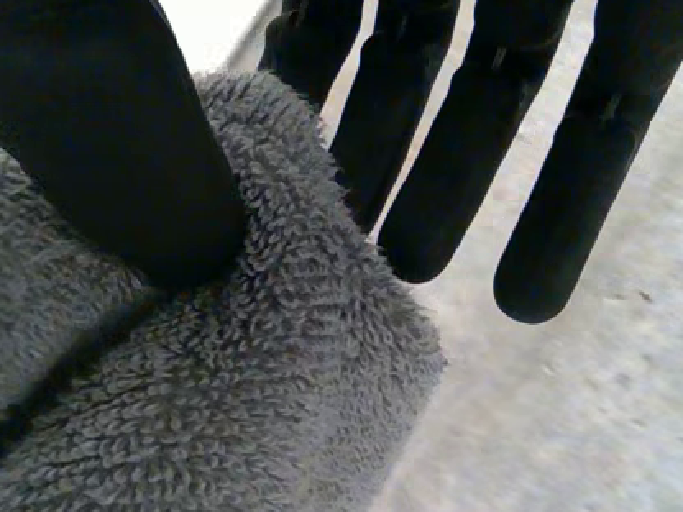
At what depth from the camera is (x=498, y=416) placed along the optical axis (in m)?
0.644

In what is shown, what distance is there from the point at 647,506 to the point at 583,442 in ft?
0.245

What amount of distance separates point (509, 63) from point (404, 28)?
0.078 ft

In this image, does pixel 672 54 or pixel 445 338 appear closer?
pixel 672 54

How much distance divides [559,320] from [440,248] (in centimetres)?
52.9

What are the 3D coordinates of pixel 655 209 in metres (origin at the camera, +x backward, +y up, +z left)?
(-0.619, 0.044, -0.297)

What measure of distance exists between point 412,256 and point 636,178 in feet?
1.847

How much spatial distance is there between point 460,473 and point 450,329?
0.150 metres

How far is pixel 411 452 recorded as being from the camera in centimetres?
68.3

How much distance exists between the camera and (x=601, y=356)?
2.000ft

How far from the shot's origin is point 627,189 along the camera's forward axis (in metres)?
0.638

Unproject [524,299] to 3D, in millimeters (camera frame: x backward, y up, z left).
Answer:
(-136, -9, -38)

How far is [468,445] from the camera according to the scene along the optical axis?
0.652 metres

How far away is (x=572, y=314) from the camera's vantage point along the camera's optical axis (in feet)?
2.076

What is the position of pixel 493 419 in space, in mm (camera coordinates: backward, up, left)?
(-646, -165, -153)

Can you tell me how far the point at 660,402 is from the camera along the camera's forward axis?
57.4 cm

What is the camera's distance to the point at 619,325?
1.995ft

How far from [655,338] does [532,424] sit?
13.8 cm

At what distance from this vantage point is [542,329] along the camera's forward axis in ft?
2.112
